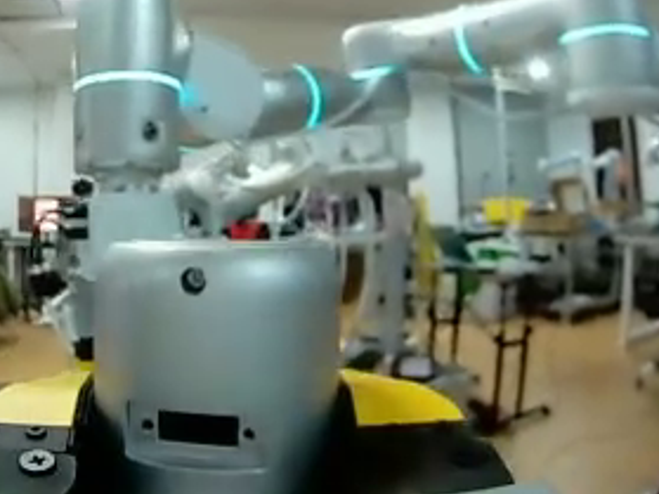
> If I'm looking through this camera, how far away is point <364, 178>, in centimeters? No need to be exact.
206 cm
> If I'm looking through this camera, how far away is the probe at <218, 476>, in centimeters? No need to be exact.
8 cm
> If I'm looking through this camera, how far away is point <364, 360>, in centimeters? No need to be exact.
240 cm
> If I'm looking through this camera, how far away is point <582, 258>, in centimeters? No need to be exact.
435 cm
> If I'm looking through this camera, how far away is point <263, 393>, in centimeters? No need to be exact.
8 cm
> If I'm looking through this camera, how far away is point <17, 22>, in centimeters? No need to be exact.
307 cm
